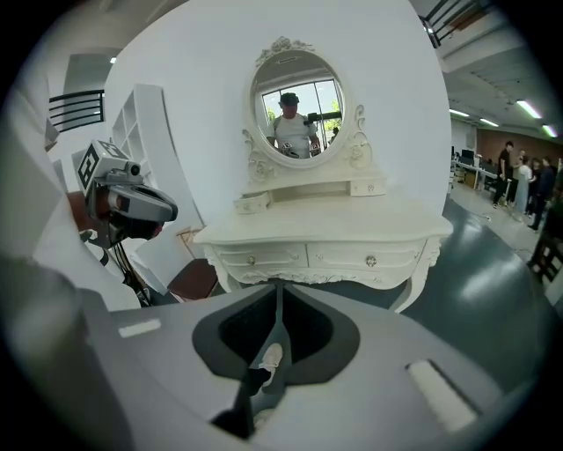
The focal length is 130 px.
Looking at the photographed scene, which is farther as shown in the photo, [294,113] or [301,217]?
[294,113]

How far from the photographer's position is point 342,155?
0.60 meters

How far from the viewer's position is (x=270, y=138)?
26.09 inches

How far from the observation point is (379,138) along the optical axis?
0.51 m

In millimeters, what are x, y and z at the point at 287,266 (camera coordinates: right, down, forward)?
(17, 150, 453)

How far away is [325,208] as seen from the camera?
52.8cm

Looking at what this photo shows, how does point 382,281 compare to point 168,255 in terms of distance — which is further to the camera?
point 168,255

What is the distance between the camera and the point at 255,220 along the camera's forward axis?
559mm

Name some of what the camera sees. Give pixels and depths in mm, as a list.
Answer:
- closed drawers [339,256]: 386 mm

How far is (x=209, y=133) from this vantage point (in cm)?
74.0

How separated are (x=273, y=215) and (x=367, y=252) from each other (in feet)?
1.26

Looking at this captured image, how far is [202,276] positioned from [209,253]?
40.6 centimetres

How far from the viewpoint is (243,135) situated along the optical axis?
701mm

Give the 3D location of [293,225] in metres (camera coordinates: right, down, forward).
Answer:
(0.038, 0.007, 0.457)

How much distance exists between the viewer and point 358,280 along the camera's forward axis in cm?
40.5

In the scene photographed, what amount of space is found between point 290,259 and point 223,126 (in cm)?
88.4

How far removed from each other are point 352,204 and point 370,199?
10.3 centimetres

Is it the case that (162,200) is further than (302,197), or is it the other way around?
(302,197)
